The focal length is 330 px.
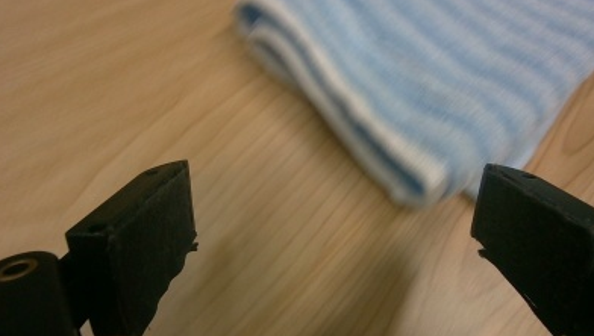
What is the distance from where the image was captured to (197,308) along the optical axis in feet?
0.355

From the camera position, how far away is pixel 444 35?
0.532 ft

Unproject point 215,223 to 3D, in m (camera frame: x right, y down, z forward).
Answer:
(-0.030, 0.020, 0.122)

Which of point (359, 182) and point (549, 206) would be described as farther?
point (359, 182)

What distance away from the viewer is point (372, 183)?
0.133 metres

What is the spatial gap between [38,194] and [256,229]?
0.081 m

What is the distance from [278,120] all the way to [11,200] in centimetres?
10.4

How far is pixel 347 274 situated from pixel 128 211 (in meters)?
0.077

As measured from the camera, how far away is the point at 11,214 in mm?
118

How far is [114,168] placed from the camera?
129 millimetres

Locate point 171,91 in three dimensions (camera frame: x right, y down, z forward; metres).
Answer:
(-0.056, -0.034, 0.148)

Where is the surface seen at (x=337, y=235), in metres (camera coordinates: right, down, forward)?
(0.015, 0.025, 0.122)

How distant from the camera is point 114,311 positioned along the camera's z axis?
0.211 ft

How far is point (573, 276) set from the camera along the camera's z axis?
6.2 centimetres

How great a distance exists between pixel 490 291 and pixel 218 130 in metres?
0.122

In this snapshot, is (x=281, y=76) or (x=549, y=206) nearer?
(x=549, y=206)

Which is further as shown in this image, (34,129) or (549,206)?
(34,129)

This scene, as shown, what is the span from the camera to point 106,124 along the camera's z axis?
5.42 inches

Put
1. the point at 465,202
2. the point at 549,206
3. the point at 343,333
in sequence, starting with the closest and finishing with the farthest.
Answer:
1. the point at 549,206
2. the point at 343,333
3. the point at 465,202

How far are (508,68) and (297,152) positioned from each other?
109 millimetres

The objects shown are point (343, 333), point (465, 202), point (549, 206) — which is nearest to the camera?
point (549, 206)

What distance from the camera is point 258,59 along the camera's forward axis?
16.0 cm
